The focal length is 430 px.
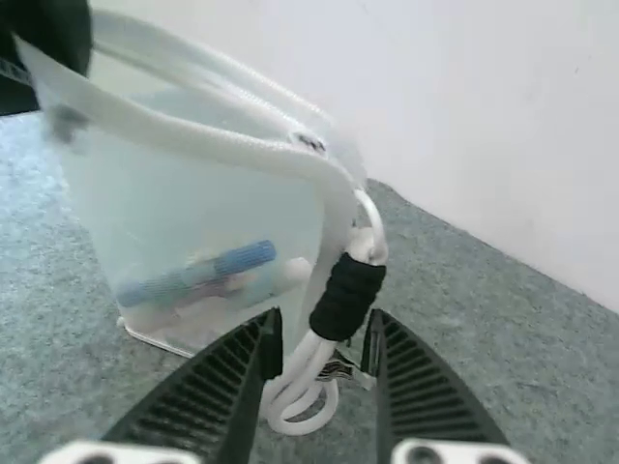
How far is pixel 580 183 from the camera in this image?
1.211ft

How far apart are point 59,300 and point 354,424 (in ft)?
0.690

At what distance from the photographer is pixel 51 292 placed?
298mm

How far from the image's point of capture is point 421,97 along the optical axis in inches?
17.47

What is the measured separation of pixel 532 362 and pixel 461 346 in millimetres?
53

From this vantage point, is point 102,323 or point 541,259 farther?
point 541,259

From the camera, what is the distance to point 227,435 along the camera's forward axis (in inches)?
3.29

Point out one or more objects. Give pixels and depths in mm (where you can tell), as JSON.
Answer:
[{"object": "black sleeve", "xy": [346, 295]}, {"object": "pale wall", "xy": [483, 116], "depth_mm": 407}, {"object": "pouch", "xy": [193, 222]}, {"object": "pen", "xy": [193, 275]}]

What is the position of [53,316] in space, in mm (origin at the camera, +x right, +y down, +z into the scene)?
(-172, 54, 284)

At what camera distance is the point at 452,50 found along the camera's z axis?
408 millimetres

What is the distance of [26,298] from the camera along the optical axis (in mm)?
292

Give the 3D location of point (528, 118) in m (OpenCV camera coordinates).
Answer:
(0.183, -0.100, 0.381)

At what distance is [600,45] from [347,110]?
0.838ft

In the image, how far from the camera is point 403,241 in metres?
0.405

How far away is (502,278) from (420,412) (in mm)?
331

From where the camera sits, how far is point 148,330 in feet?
0.881

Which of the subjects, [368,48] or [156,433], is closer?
[156,433]

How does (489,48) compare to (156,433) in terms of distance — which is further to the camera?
(489,48)
